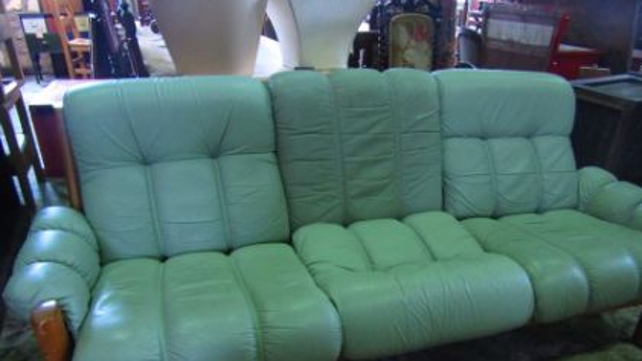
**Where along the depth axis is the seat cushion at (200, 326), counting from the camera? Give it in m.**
1.42 m.

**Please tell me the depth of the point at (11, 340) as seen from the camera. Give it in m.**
1.93 m.

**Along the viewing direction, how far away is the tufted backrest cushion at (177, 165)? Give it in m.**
1.76 m.

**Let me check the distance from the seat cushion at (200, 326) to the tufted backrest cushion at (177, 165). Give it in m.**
0.56 m.

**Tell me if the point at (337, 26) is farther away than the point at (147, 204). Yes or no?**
Yes.

